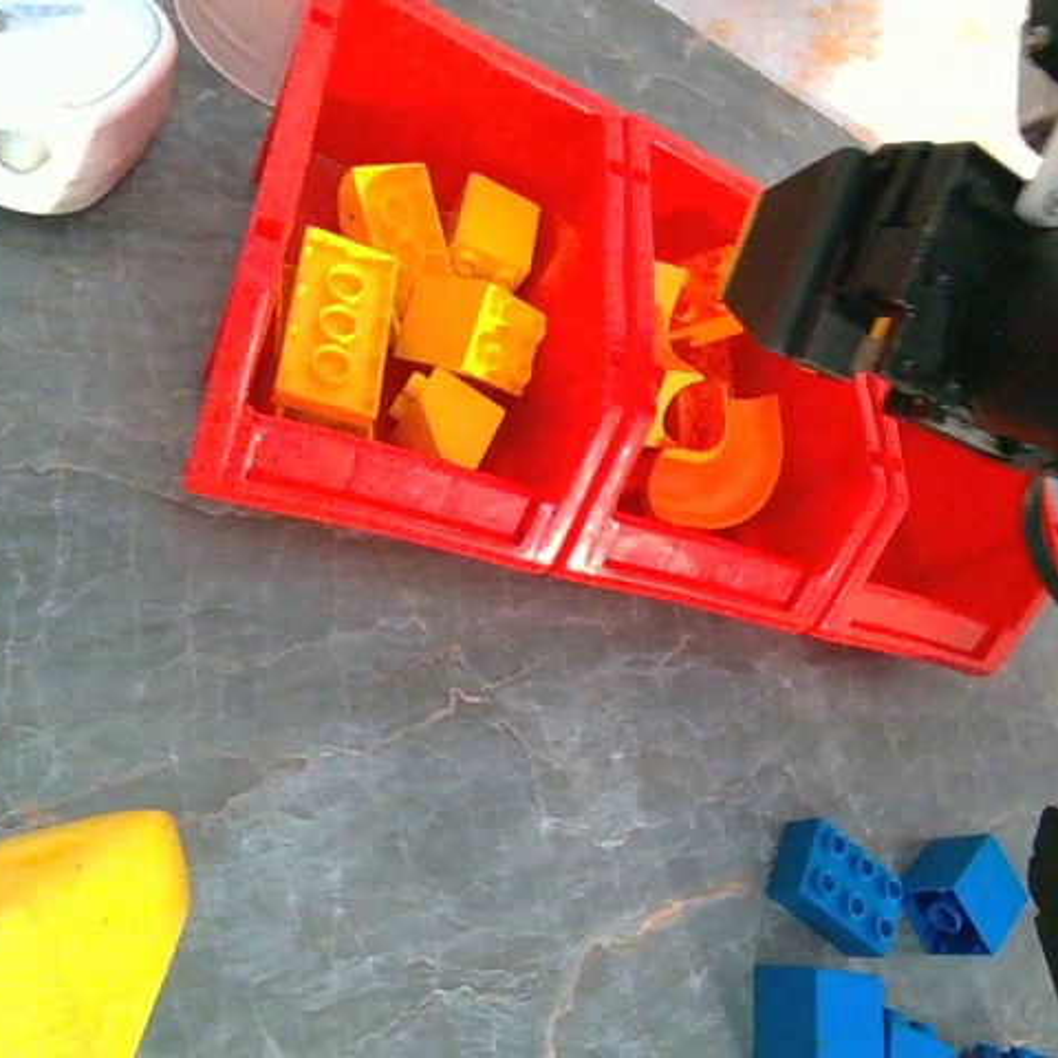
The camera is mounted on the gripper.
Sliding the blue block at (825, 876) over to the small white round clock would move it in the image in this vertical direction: up.
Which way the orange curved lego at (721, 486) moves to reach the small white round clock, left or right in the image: left.
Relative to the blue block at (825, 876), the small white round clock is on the left in the image.
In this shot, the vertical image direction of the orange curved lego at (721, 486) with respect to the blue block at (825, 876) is up.
